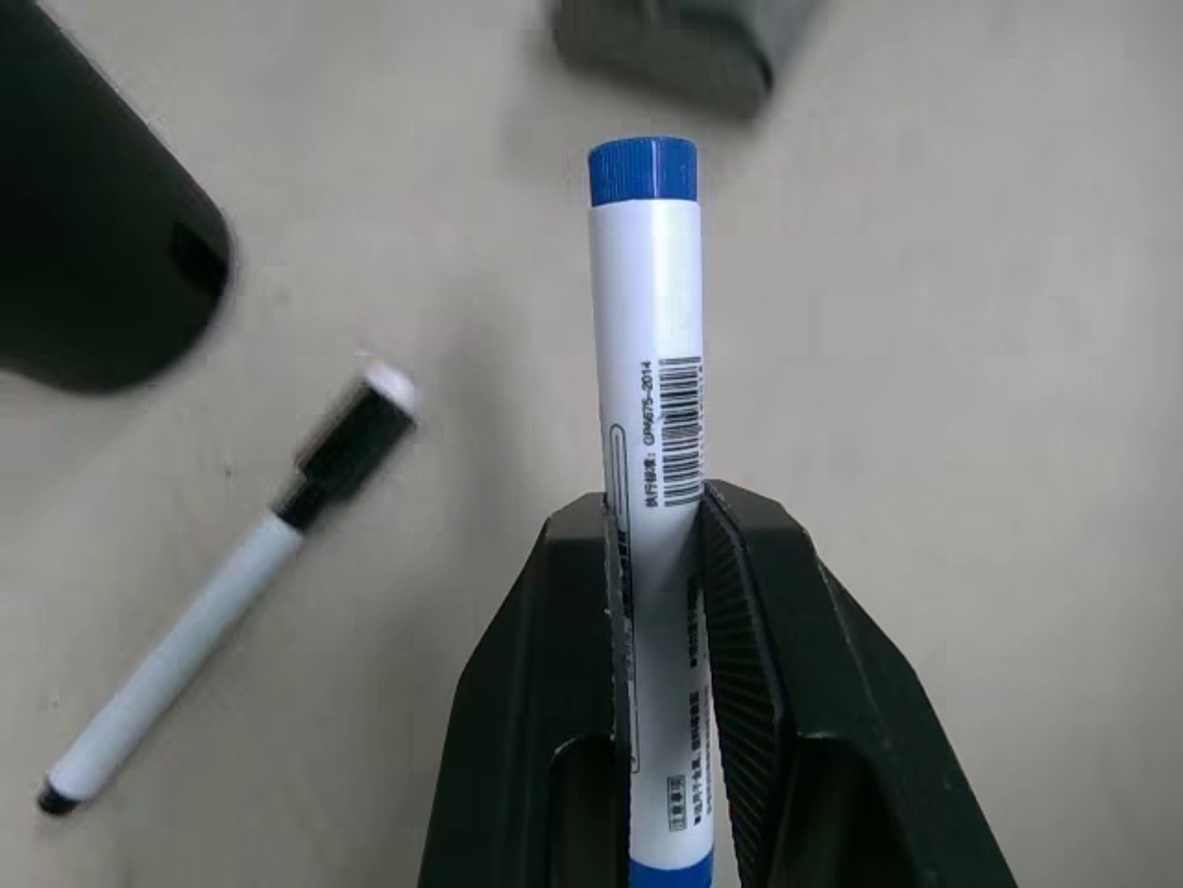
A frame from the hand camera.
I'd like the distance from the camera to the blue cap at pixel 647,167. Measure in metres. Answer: 0.085 metres
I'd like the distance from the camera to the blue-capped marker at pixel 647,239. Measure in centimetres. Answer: 8.6 centimetres
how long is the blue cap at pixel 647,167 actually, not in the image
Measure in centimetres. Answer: 1.3 centimetres
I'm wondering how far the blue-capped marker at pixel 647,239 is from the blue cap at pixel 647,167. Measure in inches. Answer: 0.3 inches
